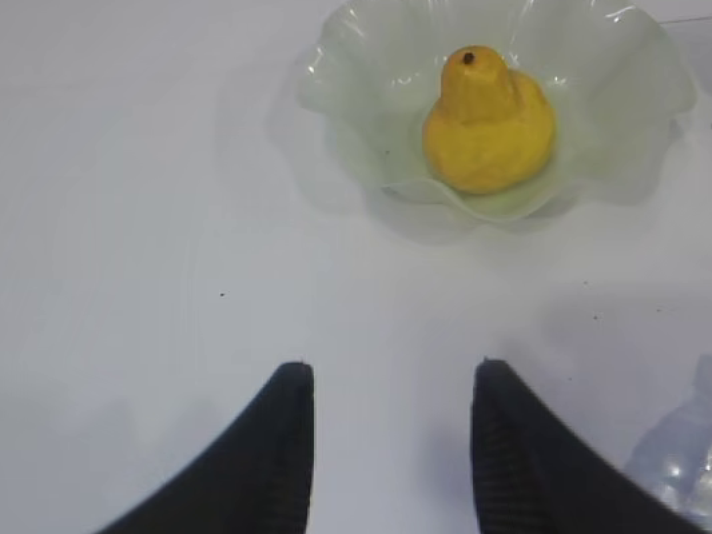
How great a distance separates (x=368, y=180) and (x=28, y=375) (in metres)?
0.198

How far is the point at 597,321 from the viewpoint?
336mm

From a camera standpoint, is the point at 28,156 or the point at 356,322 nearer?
the point at 356,322

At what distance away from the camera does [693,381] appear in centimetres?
31.5

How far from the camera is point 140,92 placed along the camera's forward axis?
1.509 feet

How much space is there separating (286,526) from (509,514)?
0.104 ft

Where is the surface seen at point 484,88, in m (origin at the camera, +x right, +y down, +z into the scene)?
(0.065, -0.090, 0.327)

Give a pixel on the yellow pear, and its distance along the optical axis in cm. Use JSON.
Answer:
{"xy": [489, 124], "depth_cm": 34.0}

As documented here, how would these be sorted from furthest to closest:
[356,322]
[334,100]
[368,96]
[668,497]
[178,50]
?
1. [178,50]
2. [368,96]
3. [334,100]
4. [356,322]
5. [668,497]

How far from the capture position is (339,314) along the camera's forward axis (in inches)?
13.71

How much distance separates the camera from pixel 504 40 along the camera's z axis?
0.440 m

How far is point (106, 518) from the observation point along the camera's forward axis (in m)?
0.300

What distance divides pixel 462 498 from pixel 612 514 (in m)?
0.232

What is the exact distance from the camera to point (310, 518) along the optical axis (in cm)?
29.2

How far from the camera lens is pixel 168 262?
37.5cm

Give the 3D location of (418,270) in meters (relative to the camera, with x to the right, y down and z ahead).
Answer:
(0.035, 0.002, 0.361)

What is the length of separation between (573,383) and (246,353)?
0.163 metres

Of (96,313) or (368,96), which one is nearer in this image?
(96,313)

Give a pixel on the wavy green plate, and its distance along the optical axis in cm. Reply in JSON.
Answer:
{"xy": [621, 56], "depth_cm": 39.5}
